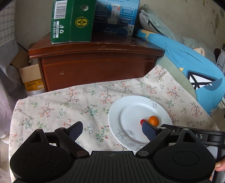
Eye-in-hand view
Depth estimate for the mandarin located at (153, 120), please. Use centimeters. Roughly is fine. Estimated at 27 cm.
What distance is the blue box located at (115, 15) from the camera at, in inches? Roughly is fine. It's about 16 in away.
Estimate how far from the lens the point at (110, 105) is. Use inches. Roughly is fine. Estimated at 13 in.
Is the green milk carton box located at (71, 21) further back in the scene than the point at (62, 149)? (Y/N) Y
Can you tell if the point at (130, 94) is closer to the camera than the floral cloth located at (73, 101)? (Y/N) N
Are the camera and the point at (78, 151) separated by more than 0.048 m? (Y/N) Y
